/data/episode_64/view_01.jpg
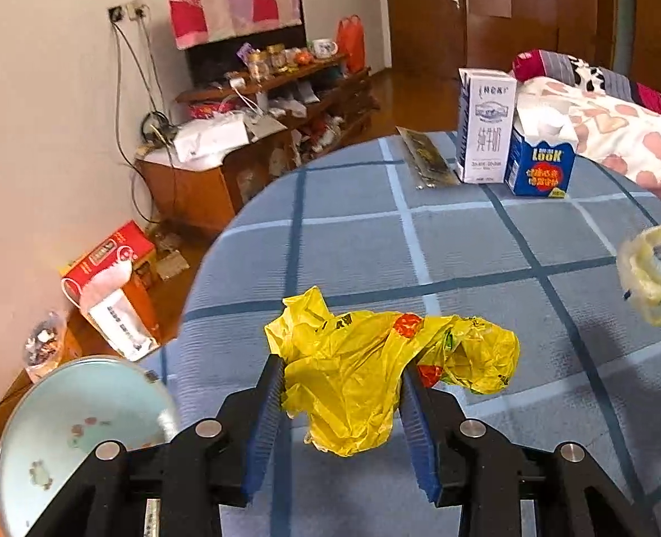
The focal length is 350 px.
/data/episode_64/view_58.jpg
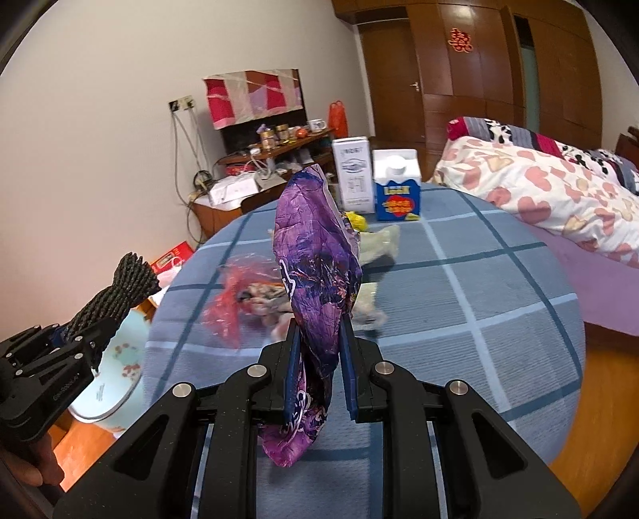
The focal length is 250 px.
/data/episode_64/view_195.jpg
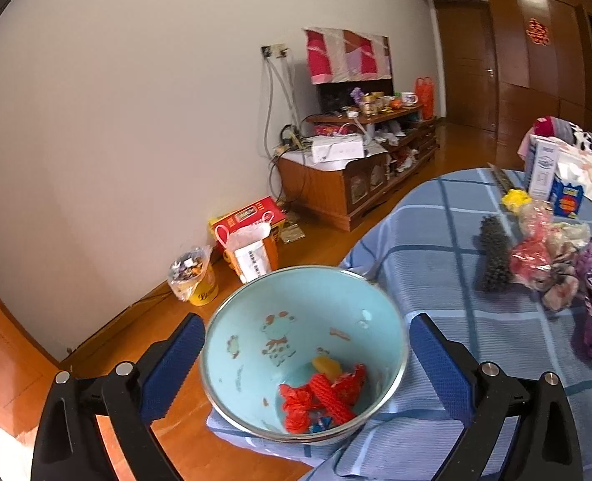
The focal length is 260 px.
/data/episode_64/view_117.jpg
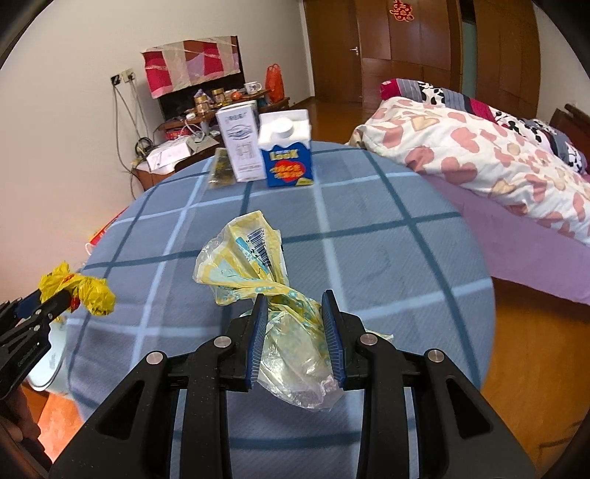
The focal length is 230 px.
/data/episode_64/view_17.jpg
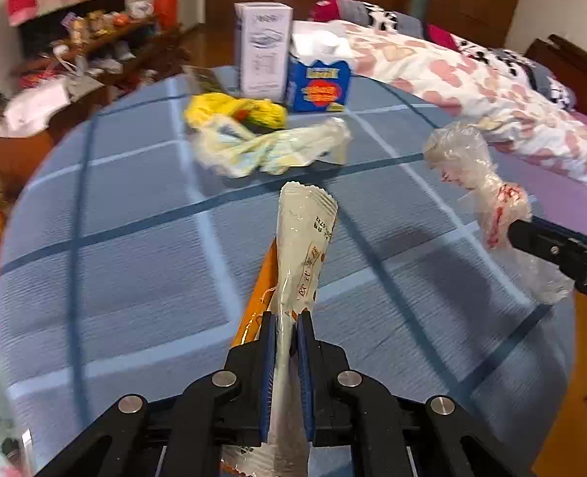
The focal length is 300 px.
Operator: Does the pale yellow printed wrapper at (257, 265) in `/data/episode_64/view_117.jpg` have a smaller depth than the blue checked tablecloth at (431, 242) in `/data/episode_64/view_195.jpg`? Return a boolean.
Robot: true
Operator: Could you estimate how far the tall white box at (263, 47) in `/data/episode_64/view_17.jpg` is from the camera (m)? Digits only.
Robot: 0.292
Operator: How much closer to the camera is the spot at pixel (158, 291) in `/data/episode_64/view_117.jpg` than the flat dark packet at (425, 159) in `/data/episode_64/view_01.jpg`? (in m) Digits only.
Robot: 0.155
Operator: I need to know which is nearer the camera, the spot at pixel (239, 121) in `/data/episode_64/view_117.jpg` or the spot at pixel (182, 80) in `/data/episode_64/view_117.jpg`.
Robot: spot at pixel (239, 121) in `/data/episode_64/view_117.jpg`
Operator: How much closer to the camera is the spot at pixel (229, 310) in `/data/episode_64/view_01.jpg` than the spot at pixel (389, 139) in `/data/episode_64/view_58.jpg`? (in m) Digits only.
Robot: 3.269
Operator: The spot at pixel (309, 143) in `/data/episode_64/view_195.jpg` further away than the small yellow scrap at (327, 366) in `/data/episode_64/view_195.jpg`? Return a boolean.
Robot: true
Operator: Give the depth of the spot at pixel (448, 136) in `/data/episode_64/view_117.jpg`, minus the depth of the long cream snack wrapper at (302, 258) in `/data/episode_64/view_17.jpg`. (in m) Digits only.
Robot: 0.376
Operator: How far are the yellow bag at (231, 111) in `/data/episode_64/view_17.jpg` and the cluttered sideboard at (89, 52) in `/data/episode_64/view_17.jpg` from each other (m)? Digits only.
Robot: 1.201
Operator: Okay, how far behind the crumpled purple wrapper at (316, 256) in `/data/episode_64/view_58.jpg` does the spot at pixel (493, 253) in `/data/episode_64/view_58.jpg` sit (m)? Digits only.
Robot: 0.157
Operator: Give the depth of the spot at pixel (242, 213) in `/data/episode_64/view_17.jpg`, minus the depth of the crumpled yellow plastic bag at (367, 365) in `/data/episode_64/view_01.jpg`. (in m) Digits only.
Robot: 0.125
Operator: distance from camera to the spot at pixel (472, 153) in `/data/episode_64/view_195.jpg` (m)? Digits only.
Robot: 2.149
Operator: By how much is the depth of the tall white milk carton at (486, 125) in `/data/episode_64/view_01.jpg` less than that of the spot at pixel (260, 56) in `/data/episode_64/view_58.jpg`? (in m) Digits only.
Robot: 1.172
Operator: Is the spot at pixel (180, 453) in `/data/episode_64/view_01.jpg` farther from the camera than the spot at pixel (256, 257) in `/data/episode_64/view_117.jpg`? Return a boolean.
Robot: false
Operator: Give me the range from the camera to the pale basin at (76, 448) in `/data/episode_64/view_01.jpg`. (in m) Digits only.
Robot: 0.259
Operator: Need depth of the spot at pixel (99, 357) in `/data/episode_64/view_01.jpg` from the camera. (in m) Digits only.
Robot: 0.248
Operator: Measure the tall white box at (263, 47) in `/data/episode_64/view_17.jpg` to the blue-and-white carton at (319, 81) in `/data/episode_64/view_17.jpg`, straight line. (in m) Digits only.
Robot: 0.078
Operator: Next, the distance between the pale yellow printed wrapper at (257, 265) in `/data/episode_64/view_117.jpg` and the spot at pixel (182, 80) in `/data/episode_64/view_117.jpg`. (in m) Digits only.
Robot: 1.616
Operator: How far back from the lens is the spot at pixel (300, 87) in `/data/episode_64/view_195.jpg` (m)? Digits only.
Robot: 1.398
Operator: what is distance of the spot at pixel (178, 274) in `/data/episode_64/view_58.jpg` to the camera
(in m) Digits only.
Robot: 0.360
